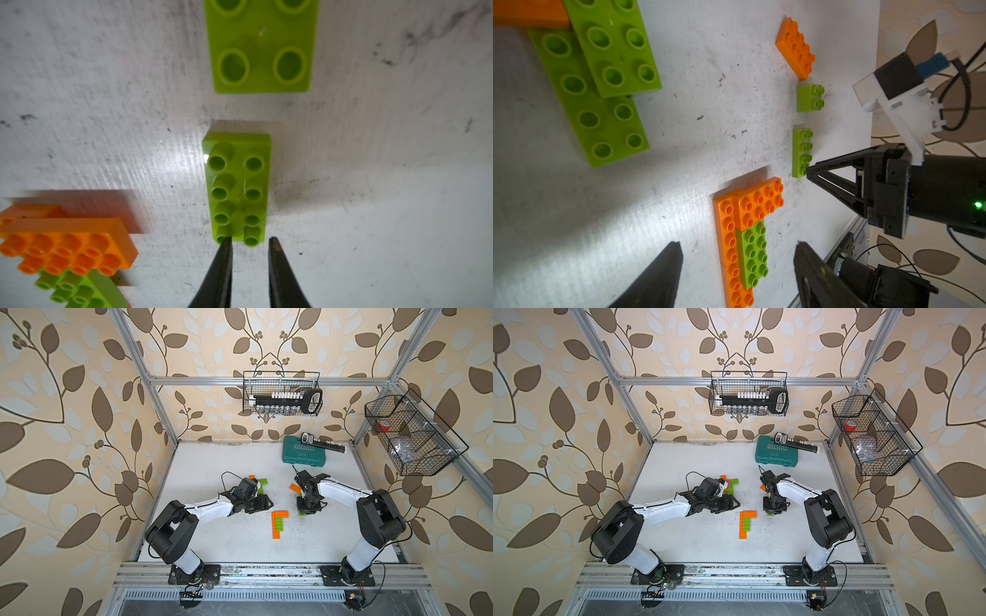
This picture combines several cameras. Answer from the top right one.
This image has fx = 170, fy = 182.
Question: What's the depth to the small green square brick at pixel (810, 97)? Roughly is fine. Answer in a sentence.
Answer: The estimated depth of the small green square brick at pixel (810, 97) from the camera is 22 centimeters.

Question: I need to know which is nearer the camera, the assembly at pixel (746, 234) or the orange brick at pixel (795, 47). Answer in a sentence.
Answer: Between the assembly at pixel (746, 234) and the orange brick at pixel (795, 47), the one more in the foreground is the assembly.

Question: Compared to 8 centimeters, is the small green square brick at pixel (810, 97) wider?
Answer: No

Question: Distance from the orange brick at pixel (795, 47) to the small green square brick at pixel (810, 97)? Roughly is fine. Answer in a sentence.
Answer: distance from the small green square brick at pixel (810, 97) to the orange brick at pixel (795, 47) is roughly 6 centimeters

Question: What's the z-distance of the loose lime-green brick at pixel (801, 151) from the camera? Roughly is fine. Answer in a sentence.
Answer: The camera is separated from the loose lime-green brick at pixel (801, 151) by 23 centimeters.

